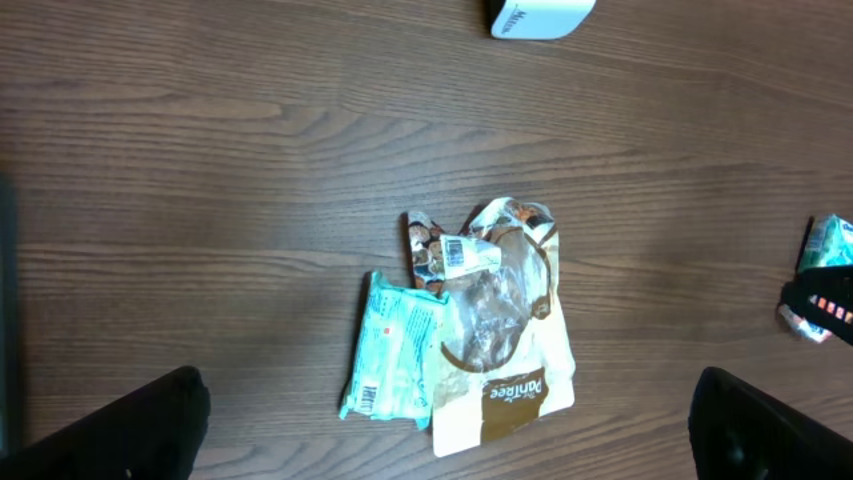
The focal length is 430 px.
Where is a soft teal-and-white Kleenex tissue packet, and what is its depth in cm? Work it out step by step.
Location: (392, 382)
Opposite edges: (384, 419), (414, 289)
Size in pixels = sqrt((414 - 384)**2 + (419 - 289)**2) = 133 px
Actual size ~ 11.4 cm
Distance from the camera = focal length * actual size / size in pixels = 430 * 11.4 / 133 = 36.9 cm
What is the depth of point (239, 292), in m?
0.35
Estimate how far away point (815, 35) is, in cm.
53.5
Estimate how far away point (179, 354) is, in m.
0.34
